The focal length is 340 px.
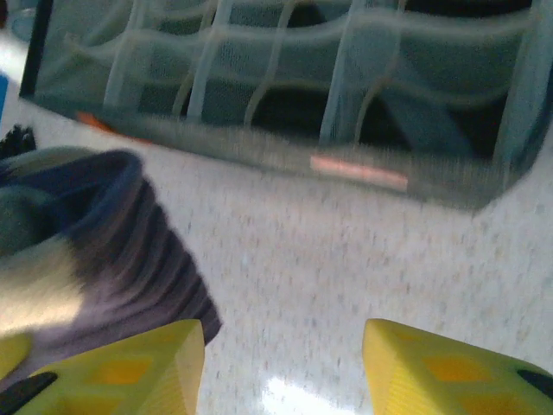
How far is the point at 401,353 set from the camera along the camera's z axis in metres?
0.070

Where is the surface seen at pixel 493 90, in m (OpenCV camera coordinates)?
(0.119, -0.067, 0.185)

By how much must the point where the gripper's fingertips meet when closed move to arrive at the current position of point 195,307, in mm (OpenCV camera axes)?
(-31, 1, 30)

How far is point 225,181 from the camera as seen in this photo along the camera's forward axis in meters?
0.284

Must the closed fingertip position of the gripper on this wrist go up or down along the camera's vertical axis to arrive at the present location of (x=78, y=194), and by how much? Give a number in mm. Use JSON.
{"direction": "up", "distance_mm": 40}

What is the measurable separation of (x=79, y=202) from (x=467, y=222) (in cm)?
19.7

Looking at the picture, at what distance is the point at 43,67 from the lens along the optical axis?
0.251m

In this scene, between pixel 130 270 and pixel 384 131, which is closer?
pixel 130 270

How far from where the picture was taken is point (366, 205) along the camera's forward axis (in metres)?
0.227

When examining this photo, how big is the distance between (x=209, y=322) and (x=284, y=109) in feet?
0.571

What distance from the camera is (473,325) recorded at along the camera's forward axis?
0.192 metres

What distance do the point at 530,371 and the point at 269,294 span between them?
0.666 ft

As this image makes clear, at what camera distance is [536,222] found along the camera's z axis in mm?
183

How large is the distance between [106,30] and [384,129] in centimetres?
21.8

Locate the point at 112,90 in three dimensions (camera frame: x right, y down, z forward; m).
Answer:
(-0.109, -0.080, 0.222)

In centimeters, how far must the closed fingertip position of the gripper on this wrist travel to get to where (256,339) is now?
17.7

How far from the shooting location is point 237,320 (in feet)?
0.876

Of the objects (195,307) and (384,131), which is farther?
(384,131)

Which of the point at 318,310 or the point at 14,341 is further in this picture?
the point at 318,310

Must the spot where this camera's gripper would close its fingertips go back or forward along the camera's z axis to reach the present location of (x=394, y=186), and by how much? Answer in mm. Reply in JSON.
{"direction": "forward", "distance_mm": 72}

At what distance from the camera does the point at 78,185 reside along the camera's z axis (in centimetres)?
10.3

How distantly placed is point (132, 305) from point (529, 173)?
0.683 feet

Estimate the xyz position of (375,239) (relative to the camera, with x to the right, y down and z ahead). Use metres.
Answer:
(0.064, 0.018, 0.223)

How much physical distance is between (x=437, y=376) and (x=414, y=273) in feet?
0.487

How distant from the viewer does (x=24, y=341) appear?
0.344 ft

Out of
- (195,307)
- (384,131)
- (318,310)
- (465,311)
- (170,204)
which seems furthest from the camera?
(170,204)

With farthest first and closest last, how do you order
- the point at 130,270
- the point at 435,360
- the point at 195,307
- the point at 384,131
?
the point at 384,131 → the point at 195,307 → the point at 130,270 → the point at 435,360
